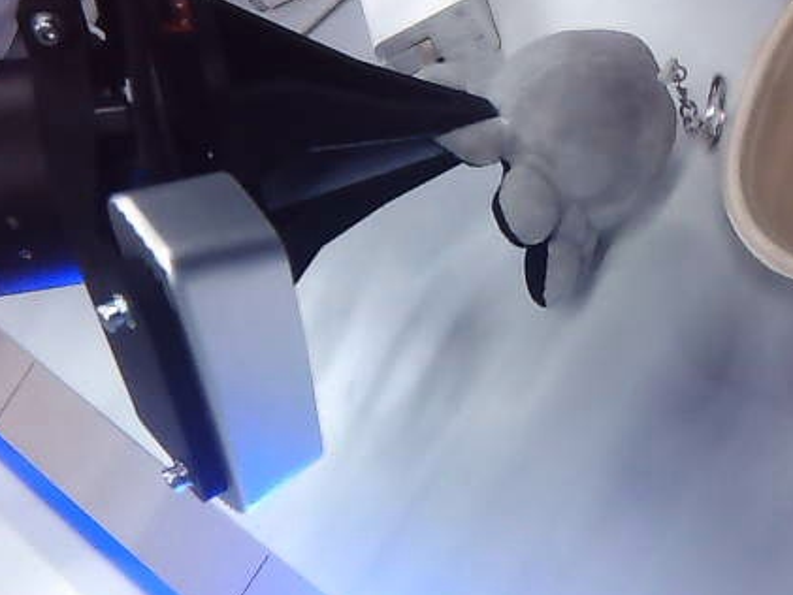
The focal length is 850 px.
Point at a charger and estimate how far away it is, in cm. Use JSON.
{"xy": [428, 10], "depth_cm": 32.2}
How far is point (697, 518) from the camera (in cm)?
27.4
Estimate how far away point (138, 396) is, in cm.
18.3
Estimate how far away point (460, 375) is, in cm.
31.7
